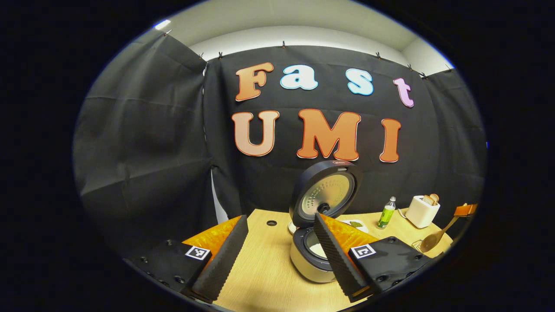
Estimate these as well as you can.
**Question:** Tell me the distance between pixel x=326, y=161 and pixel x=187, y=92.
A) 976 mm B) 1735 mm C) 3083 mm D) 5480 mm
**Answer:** A

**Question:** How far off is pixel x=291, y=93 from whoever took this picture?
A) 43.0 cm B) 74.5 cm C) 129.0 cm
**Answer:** B

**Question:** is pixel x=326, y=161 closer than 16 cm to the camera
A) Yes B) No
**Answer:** B

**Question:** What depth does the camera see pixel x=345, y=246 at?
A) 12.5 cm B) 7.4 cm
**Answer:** B

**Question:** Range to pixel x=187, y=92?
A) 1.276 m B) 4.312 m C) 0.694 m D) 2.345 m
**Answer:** C

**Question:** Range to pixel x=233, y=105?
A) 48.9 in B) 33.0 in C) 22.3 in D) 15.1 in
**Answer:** B

